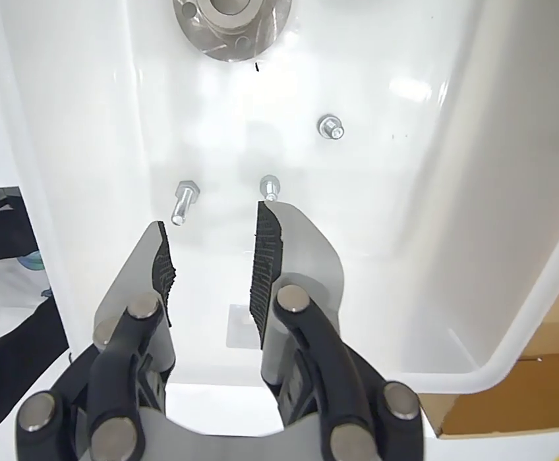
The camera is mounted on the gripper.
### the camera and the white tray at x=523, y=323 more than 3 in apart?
Yes

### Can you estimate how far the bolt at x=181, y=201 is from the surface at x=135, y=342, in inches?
~5.3 in

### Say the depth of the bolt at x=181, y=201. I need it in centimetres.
Approximately 19.7 cm.

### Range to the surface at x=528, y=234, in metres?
It's roughly 0.138 m from the lens.

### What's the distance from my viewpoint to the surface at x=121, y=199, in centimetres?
The camera is 19.5 cm from the surface at x=121, y=199.

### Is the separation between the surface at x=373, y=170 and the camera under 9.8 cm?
No

